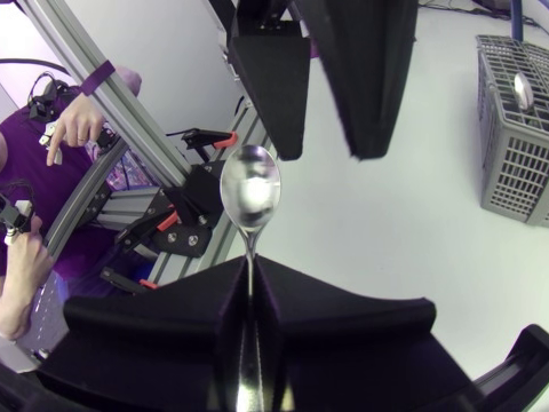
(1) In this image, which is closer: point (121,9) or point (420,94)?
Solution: point (420,94)
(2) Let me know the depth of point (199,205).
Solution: 305 mm
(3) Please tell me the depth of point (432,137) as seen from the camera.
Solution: 308 mm
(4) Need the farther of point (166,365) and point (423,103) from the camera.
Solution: point (423,103)
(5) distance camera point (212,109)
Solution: 1380 mm
